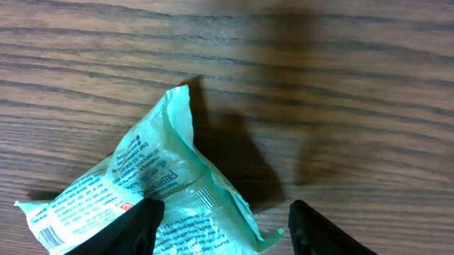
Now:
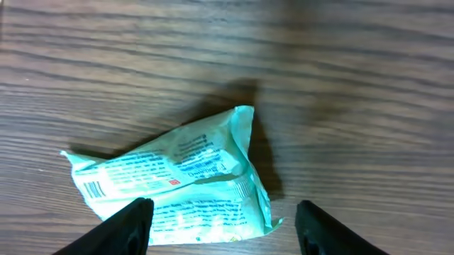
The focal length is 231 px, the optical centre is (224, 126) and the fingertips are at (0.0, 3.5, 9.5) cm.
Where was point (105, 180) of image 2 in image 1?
[56, 223]
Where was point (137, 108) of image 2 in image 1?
[101, 139]
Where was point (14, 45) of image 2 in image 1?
out of view
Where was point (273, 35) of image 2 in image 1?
[261, 56]
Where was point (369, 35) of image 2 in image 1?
[374, 57]
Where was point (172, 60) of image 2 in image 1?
[141, 84]
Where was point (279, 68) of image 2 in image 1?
[268, 94]
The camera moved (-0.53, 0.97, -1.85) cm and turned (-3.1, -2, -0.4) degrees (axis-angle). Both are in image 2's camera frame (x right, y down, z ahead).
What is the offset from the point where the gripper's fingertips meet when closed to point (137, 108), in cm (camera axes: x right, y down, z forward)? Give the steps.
In image 1: (101, 139)
Lens distortion: small
Without the rotation = (101, 139) rotated by (3.1, 2, 0.4) degrees = (111, 126)
Shift in x = 111 - 137 = -26 px
Pixels from centre = 111 - 224 = -113 px
Depth = (focal length · move right - pixels from centre · move ahead) / shift = (231 · (-0.53) - (-113) · (-1.85)) / (-26) = (-122.43 - 209.05) / (-26) = -331.48 / (-26) = 12.7 cm
Right of the camera = (x - centre x) · depth / focal length = (137 - 224) · 12.7 / 231 = -4.8 cm
Down from the camera = (y - centre y) · depth / focal length = (108 - 126) · 12.7 / 231 = -1.0 cm
From the fingertips = (right, down, depth) - fingertips = (-4.8, -1.0, 12.7) - (0.0, 3.5, 9.5) = (-4.8, -4.5, 3.2) cm
Between the fingers? no
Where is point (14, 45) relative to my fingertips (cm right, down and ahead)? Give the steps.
In image 1: out of view, so can't triangulate
Depth ≈ 12.1 cm
Right of the camera ≈ -11.2 cm
Down from the camera ≈ -4.3 cm
From the fingertips = (right, down, depth) - fingertips = (-11.2, -4.3, 12.1) - (0.0, 3.5, 9.5) = (-11.2, -7.8, 2.6) cm
Between the fingers? no
